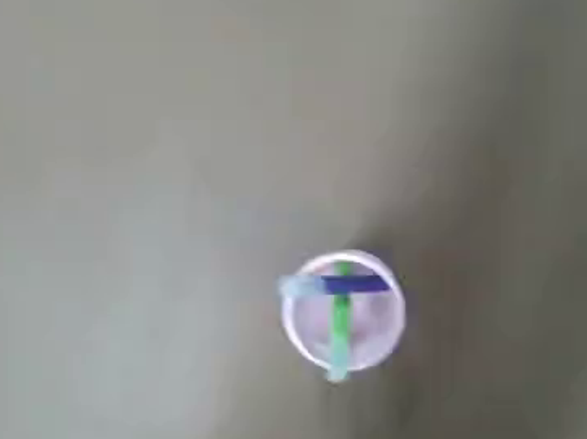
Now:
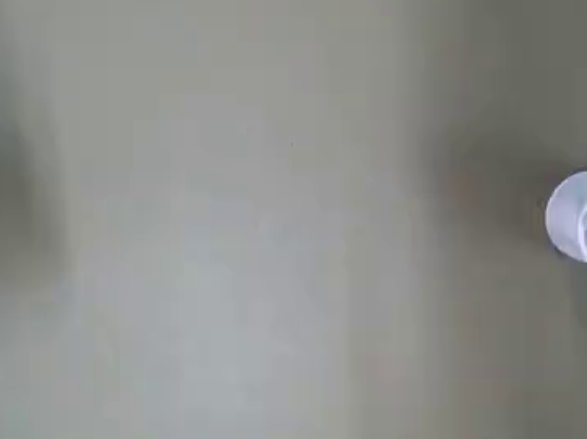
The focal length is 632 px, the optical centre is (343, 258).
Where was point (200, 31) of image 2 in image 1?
[40, 16]
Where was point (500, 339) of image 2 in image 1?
[238, 389]
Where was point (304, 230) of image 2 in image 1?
[82, 227]
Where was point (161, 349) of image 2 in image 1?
out of view
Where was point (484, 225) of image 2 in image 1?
[249, 274]
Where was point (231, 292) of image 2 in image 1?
[1, 264]
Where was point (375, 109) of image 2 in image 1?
[177, 133]
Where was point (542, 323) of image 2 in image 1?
[282, 386]
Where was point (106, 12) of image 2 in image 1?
out of view
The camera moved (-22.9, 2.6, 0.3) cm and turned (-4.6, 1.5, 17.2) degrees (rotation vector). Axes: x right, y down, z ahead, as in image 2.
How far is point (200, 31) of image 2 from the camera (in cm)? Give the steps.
In image 1: (40, 16)
Lens distortion: small
Without the rotation = (40, 16) rotated by (4.6, -1.5, -17.2) degrees = (-58, 62)
Parallax in x = -58 − 200 = -258 px
Pixels from centre = -58 − 343 = -401 px
Depth = (focal length × move right − pixels from centre × move ahead) / parallax = (632 × (-22.9) − (-401) × 0.3) / (-258) = (-14472.8 − (-120.3)) / (-258) = -14352.5 / (-258) = 55.6 cm
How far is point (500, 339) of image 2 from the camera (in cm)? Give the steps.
In image 1: (238, 389)
Lens distortion: small
Without the rotation = (238, 389) rotated by (4.6, -1.5, -17.2) degrees = (258, 365)
Parallax in x = 258 − 500 = -242 px
Pixels from centre = 258 − 343 = -85 px
Depth = (focal length × move right − pixels from centre × move ahead) / parallax = (632 × (-22.9) − (-85) × 0.3) / (-242) = (-14472.8 − (-25.5)) / (-242) = -14447.3 / (-242) = 59.7 cm
